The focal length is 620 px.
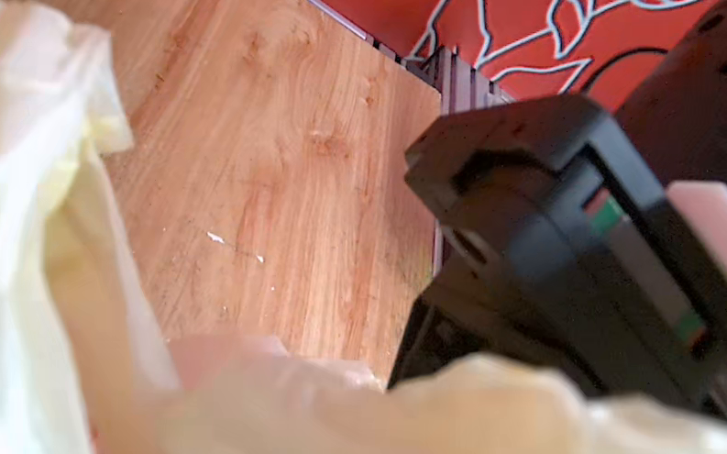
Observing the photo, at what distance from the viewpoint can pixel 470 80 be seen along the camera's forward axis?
718 millimetres

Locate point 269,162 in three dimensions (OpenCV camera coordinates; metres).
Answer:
(-0.072, -0.047, 0.468)

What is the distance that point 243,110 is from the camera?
18.78 inches

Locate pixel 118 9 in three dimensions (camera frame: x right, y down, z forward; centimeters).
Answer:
(-18.3, -15.2, 45.0)

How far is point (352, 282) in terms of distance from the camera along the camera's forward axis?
0.460m

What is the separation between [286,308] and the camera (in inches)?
16.30

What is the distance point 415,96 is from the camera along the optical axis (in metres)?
0.632

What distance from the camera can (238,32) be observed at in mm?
517

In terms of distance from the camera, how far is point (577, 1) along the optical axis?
2.168ft

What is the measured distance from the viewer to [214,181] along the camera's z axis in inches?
16.84

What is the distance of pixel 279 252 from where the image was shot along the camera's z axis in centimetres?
43.3

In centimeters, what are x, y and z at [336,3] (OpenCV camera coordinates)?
(-3.1, -23.7, 69.1)
